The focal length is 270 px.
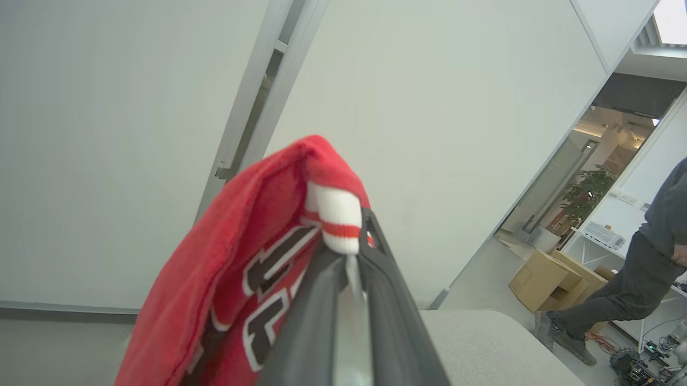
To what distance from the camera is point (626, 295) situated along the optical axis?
1.342 meters

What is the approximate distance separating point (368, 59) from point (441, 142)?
32.7cm

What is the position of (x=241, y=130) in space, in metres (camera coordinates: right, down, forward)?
(-0.208, -0.127, 0.542)

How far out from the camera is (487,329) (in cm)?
70.8

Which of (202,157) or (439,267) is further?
(439,267)

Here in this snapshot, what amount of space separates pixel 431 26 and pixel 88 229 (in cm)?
83.2

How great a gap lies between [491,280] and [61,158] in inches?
105.26

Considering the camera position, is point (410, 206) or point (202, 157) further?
point (410, 206)

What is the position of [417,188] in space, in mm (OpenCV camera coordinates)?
(230, -11, 804)

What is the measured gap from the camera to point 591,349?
1.821 m

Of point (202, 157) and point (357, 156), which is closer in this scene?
point (202, 157)

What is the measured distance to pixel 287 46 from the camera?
0.502m

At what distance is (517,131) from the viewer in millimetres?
853

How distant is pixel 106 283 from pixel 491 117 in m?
1.082

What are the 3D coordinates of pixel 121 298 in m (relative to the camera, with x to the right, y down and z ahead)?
(-0.523, 0.252, 0.605)

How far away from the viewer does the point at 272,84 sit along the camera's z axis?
525mm

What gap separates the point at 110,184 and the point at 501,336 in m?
0.992

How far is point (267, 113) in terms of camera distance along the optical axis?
0.547m

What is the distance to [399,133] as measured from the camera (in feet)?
2.244

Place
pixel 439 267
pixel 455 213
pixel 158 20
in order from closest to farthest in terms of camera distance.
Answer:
pixel 158 20 → pixel 455 213 → pixel 439 267

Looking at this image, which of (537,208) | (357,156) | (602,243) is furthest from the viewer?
(537,208)

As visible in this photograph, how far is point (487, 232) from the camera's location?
3.502 ft

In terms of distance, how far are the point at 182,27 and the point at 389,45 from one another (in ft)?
1.290
